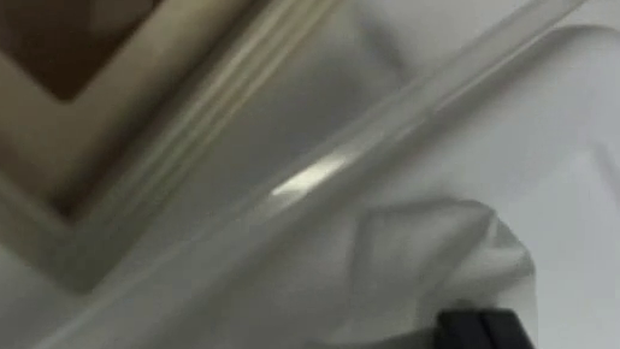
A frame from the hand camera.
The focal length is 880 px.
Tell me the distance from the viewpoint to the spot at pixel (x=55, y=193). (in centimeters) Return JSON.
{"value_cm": 16.2}
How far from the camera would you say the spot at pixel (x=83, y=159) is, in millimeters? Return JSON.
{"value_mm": 163}
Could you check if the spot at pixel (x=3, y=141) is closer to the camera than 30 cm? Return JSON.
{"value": true}
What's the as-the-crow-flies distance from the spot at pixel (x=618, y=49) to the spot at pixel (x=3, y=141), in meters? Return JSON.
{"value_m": 0.146}
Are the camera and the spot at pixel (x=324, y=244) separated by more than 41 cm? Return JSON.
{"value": false}
